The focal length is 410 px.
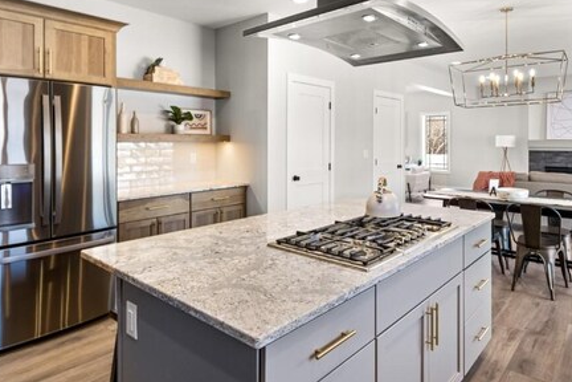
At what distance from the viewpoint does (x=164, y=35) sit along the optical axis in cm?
426

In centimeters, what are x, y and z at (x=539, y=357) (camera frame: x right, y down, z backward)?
(160, 104, -255)

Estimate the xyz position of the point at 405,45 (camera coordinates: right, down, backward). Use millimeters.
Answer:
(653, -790, -2122)

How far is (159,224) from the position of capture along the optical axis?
143 inches

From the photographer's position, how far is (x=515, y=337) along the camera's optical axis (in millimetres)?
2808

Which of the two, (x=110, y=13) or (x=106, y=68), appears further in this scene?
(x=110, y=13)

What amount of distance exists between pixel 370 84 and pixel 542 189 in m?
2.67

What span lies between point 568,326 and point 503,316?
1.42 feet

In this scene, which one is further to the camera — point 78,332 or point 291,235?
point 78,332

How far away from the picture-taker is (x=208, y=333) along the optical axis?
121 centimetres

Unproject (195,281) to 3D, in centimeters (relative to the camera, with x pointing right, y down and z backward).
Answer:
(-29, 29, -138)

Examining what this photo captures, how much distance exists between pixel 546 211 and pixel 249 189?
113 inches

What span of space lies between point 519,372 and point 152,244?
2189 millimetres

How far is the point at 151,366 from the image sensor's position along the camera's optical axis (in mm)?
1469

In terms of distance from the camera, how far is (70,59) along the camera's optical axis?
10.0ft

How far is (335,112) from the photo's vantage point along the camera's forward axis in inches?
191

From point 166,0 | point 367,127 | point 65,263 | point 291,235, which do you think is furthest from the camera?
point 367,127

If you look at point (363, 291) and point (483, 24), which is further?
point (483, 24)

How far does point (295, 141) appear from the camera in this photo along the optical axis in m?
4.42

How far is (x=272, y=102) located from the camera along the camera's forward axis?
162 inches

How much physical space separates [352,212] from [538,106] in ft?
25.0

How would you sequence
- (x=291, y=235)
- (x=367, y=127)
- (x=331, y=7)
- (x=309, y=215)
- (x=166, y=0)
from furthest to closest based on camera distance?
(x=367, y=127) → (x=166, y=0) → (x=309, y=215) → (x=291, y=235) → (x=331, y=7)

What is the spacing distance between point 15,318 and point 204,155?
228 cm
